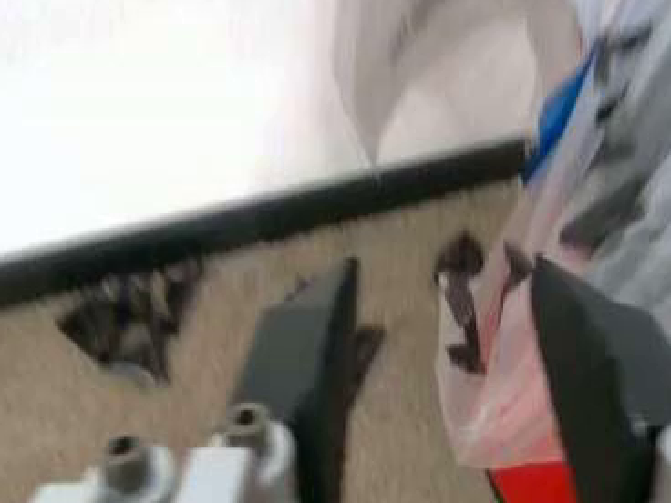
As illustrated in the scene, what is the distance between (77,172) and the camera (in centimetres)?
48.7

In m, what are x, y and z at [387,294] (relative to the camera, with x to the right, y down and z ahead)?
(0.054, 0.032, 0.591)

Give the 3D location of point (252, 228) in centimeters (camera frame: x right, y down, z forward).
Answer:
(-7.8, -1.6, 59.0)

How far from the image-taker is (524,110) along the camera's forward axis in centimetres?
59.4

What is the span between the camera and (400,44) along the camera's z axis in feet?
1.289

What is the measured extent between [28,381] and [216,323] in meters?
0.160

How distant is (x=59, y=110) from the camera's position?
0.445 m

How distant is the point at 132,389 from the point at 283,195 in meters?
0.189

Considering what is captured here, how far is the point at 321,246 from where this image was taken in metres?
0.608

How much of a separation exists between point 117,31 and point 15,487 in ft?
0.935

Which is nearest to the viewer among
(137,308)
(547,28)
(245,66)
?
(547,28)

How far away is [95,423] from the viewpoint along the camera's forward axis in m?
0.524

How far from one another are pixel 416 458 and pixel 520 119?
0.280 meters

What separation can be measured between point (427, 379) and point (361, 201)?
0.152m

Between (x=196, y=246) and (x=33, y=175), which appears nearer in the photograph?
(x=33, y=175)

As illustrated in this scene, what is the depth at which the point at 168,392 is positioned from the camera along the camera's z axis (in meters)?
0.539

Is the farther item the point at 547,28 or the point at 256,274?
the point at 256,274

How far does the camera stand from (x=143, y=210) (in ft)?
1.763

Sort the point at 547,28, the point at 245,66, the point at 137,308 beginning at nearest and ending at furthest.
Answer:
the point at 547,28
the point at 245,66
the point at 137,308

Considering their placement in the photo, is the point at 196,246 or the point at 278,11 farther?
the point at 196,246

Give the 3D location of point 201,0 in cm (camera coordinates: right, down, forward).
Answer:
(-8.9, -12.6, 42.1)

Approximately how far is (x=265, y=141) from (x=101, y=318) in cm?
19.5

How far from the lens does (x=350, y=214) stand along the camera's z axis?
0.615 meters
